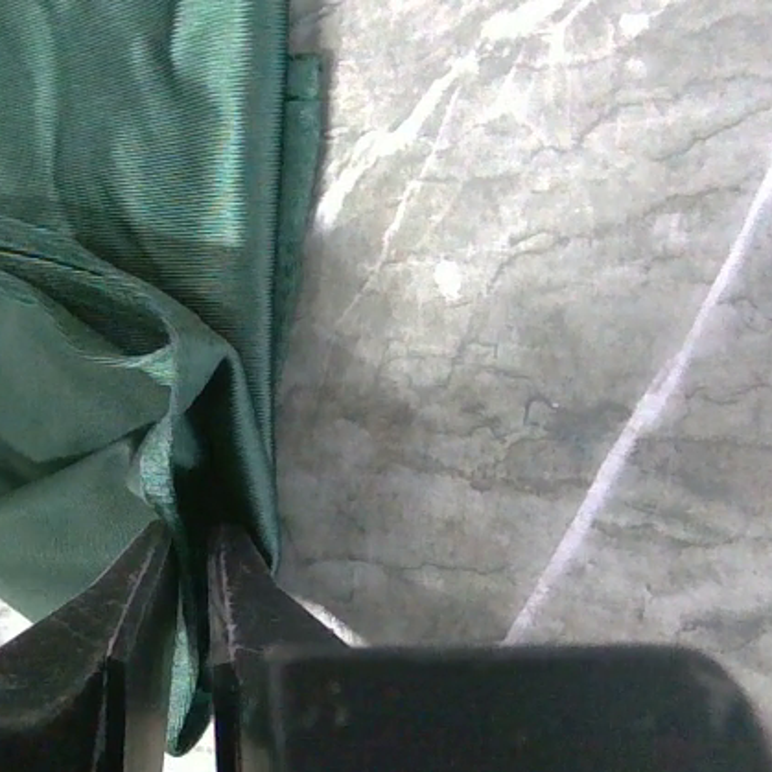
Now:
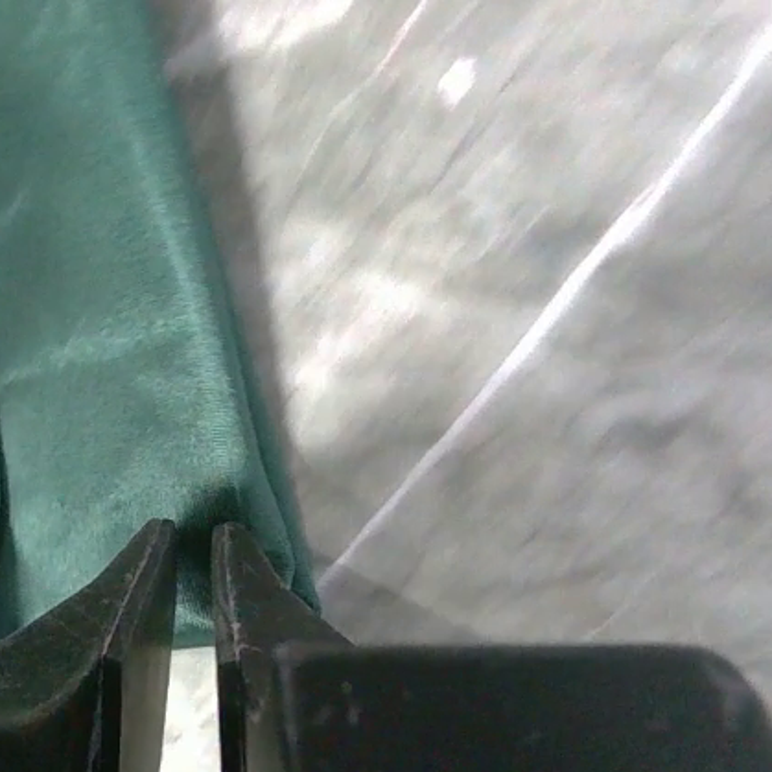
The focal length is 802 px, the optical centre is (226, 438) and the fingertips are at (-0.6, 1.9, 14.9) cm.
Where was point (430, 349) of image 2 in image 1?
[475, 549]
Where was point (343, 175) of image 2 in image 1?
[356, 385]
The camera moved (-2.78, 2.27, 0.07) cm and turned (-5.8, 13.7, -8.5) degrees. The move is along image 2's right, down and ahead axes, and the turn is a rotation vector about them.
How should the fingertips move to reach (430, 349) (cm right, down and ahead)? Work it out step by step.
In image 1: (475, 549)
Lens distortion: small
With the camera's turn undone = (475, 549) rotated by (5.8, -13.7, 8.5) degrees = (263, 484)
Disparity in x = 263 - 430 = -167 px
Pixels from centre = 263 - 226 = 37 px
Depth = (focal length * move right - pixels from centre * move ahead) / disparity = (802 * (-2.78) - 37 * 0.07) / (-167) = (-2229.56 - 2.59) / (-167) = -2232.15 / (-167) = 13.4 cm
Right of the camera = (x - centre x) * depth / focal length = (430 - 226) * 13.4 / 802 = 3.4 cm
Down from the camera = (y - centre y) * depth / focal length = (349 - 438) * 13.4 / 802 = -1.5 cm
Offset = (right, down, depth) - fingertips = (3.4, -1.5, 13.4) - (-0.6, 1.9, 14.9) = (4.0, -3.4, -1.5) cm
Would the fingertips close on that exact spot? no
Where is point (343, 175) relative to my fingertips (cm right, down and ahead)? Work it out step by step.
In image 1: (356, 385)
Lens distortion: small
With the camera's turn undone = (356, 385) rotated by (5.8, -13.7, 8.5) degrees = (176, 309)
Disparity in x = 176 - 343 = -167 px
Pixels from centre = 176 - 226 = -50 px
Depth = (focal length * move right - pixels from centre * move ahead) / disparity = (802 * (-2.78) - (-50) * 0.07) / (-167) = (-2229.56 - (-3.5)) / (-167) = -2226.06 / (-167) = 13.3 cm
Right of the camera = (x - centre x) * depth / focal length = (343 - 226) * 13.3 / 802 = 1.9 cm
Down from the camera = (y - centre y) * depth / focal length = (175 - 438) * 13.3 / 802 = -4.4 cm
Offset = (right, down, depth) - fingertips = (1.9, -4.4, 13.3) - (-0.6, 1.9, 14.9) = (2.5, -6.3, -1.6) cm
Would the fingertips close on that exact spot? no
